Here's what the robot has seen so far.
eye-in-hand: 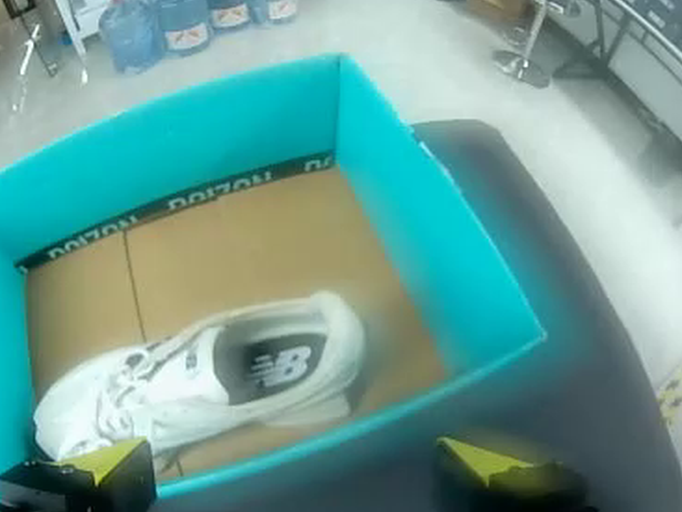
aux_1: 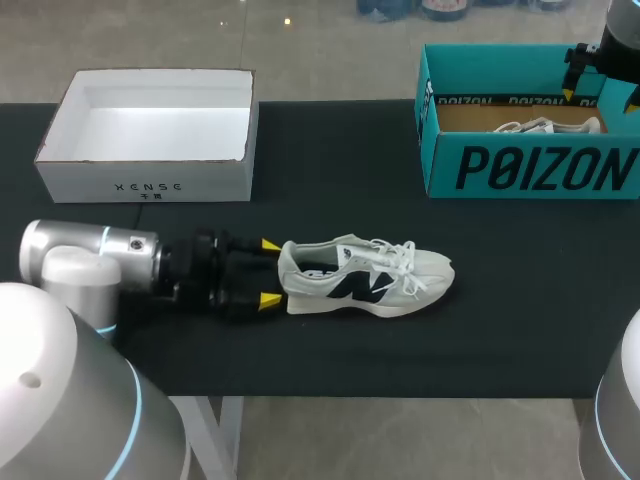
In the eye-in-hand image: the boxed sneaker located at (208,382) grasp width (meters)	0.073
